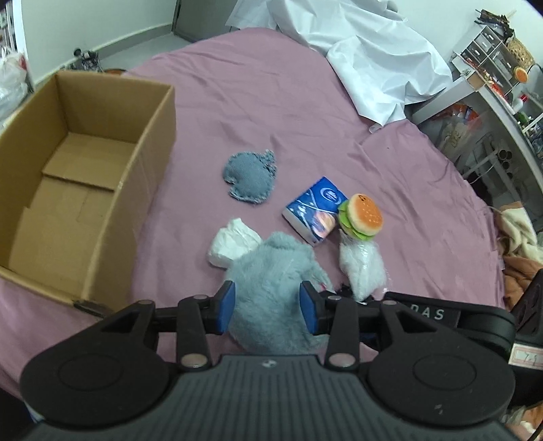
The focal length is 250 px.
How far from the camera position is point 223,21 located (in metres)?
1.00

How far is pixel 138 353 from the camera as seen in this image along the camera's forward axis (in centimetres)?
5.7

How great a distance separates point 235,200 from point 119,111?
164 mm

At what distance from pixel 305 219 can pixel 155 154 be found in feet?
0.53

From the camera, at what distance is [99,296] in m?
0.12

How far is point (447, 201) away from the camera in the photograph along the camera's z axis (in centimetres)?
42.0

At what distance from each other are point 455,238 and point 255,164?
39.9 centimetres

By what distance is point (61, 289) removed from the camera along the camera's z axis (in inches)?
6.84

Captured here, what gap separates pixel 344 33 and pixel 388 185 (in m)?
0.49

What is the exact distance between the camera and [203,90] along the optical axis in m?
0.33

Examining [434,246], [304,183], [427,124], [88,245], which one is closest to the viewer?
[88,245]

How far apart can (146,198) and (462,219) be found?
573 mm

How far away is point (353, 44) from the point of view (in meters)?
0.51

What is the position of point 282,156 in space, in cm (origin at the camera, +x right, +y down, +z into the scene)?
(1.8, -8.8, 31.2)

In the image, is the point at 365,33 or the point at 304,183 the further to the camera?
the point at 365,33

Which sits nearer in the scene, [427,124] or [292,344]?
[292,344]

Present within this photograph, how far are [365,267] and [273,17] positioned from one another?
0.67 meters

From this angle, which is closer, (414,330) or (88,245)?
(414,330)

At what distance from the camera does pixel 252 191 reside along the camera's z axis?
0.27m

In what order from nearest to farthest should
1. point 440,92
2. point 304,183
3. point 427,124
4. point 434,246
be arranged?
point 304,183 < point 434,246 < point 440,92 < point 427,124

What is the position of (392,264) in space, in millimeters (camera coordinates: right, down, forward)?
(157, 49, 292)

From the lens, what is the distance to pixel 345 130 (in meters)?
0.40

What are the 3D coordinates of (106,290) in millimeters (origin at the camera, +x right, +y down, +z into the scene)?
(-106, 42, 136)
